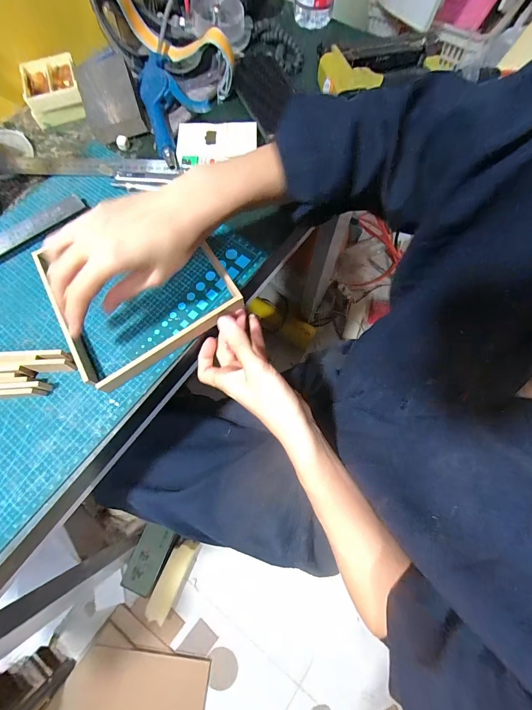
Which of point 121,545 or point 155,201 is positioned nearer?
point 155,201

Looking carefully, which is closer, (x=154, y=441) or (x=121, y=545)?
(x=154, y=441)

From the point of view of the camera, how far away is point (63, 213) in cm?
36.5

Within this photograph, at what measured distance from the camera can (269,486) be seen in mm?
414

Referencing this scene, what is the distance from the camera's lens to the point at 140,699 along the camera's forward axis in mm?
829

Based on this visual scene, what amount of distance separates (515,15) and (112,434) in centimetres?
145.0

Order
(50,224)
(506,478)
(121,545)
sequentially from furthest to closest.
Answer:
(121,545) > (50,224) > (506,478)

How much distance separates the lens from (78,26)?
465mm

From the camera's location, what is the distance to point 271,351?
1.167 meters

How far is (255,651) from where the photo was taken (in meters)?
0.878

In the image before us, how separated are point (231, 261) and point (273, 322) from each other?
755mm

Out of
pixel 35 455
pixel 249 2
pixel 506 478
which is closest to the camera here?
pixel 506 478

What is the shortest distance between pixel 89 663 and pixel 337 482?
1.033 metres

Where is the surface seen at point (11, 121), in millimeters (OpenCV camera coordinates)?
(-367, -335, 436)

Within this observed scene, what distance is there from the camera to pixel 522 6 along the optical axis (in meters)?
0.880

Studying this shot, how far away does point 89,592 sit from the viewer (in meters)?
0.903

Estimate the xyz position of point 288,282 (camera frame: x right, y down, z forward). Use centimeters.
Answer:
(7.4, -24.7, 104.3)

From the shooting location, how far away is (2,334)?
1.091 ft

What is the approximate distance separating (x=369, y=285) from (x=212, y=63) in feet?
3.036

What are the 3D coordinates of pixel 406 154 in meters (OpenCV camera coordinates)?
(0.123, -0.176, 0.269)

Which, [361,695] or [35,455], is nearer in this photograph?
[35,455]

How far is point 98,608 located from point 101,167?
1.105 metres

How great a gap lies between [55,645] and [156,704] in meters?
0.320
